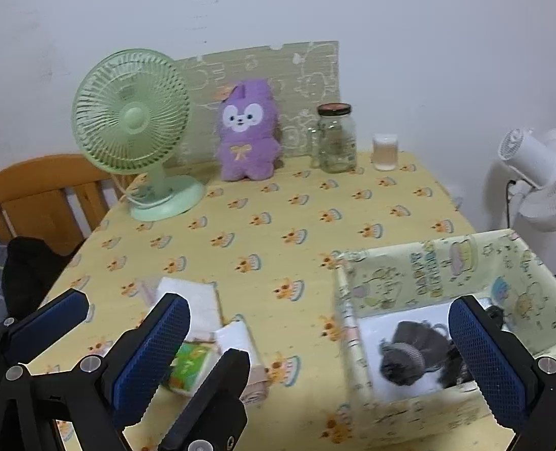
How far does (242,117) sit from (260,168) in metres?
0.118

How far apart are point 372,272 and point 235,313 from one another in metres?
0.175

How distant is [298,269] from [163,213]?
1.045 ft

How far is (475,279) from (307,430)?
23.1 cm

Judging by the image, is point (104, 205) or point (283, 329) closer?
point (283, 329)

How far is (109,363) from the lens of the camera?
0.073m

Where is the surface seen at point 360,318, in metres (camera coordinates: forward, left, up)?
(0.312, -0.085, -0.099)

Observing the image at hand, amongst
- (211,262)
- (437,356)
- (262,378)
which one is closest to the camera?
(437,356)

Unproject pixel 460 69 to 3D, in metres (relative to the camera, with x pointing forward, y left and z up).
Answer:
(0.603, -0.438, 0.384)

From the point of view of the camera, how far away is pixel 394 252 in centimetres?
27.2

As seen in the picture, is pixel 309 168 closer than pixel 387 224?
No

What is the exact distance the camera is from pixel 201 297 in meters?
0.358

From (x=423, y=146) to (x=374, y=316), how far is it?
57.6 centimetres

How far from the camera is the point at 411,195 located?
1.772ft

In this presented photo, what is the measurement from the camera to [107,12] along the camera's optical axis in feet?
1.842

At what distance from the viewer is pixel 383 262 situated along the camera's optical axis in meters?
0.276

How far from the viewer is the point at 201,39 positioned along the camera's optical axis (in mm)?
615

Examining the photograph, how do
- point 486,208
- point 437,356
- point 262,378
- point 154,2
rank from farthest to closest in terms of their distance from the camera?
point 486,208
point 154,2
point 262,378
point 437,356

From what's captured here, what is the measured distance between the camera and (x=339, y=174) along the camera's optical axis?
2.130 feet

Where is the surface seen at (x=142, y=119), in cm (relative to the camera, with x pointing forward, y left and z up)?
(45.2, 22.3, 16.5)

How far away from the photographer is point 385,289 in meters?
0.291

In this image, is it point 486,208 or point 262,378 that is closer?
point 262,378

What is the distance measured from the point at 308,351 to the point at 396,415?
165 millimetres
